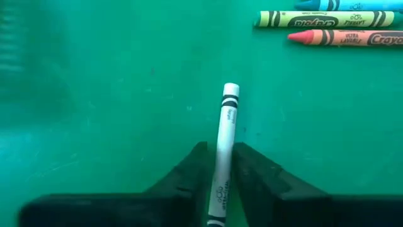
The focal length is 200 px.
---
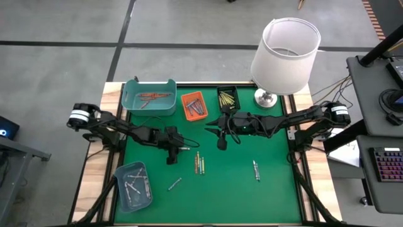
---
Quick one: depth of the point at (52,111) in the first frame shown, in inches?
~3.9 in.

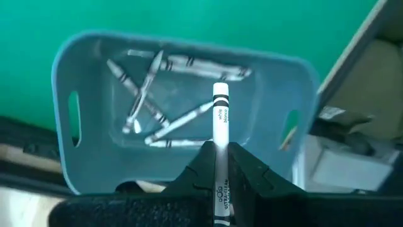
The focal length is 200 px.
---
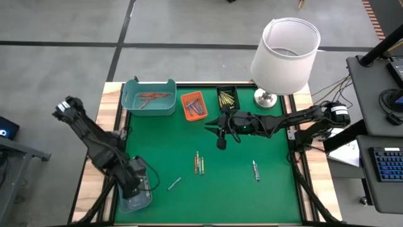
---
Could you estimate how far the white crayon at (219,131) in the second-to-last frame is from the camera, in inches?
~3.9 in.

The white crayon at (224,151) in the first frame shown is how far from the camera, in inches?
~3.4 in.

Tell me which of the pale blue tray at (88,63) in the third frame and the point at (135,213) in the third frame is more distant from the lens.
The pale blue tray at (88,63) in the third frame.

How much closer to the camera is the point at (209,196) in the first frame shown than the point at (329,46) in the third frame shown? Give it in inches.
6.4 in.

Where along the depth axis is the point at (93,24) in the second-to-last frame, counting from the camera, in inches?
~7.6 in.

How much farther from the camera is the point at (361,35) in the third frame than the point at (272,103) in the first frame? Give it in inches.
6.0 in.

